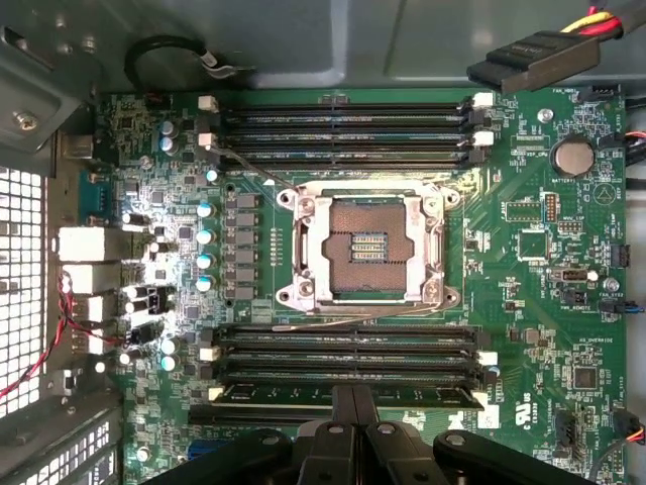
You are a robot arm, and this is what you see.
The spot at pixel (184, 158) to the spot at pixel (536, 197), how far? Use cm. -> 20.3cm.
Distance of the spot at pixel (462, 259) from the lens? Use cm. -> 22.4cm.
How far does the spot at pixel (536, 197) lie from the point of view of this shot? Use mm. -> 222mm.
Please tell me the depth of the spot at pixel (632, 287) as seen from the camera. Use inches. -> 8.8in.
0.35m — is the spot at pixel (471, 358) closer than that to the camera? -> Yes.
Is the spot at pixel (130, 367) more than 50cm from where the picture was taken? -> No.
